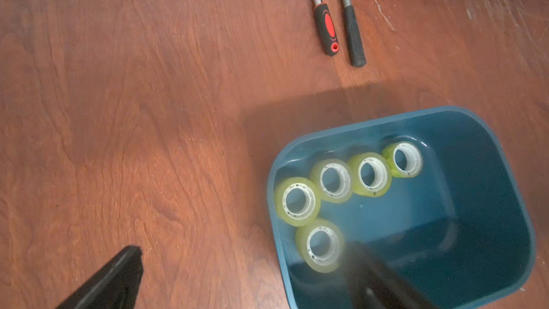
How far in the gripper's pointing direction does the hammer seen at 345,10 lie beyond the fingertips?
279 millimetres along the approach axis.
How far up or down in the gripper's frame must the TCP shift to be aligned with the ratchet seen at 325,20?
The gripper should go 77 millimetres up.
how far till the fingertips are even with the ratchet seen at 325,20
That'd be 257 millimetres.
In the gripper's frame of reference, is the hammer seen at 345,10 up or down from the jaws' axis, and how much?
The gripper should go 88 millimetres up.
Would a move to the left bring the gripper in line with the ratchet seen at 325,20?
no
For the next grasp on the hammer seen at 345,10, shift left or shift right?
For the hammer seen at 345,10, it's right.
